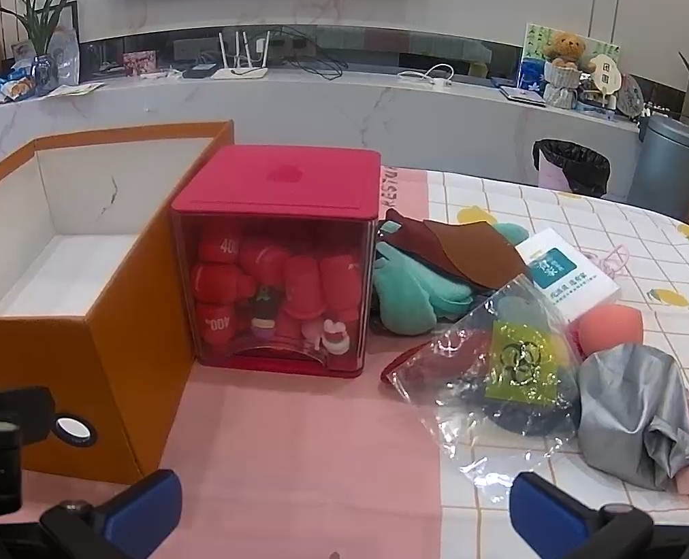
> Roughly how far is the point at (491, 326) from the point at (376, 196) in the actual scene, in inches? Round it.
roughly 4 in
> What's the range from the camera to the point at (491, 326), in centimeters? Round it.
roughly 29 cm
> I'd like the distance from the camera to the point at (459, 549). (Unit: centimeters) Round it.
roughly 23 cm
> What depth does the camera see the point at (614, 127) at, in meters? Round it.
roughly 1.58 m
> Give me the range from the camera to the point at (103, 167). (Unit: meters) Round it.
roughly 0.44 m
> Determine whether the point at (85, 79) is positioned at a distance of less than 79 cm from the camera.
nope
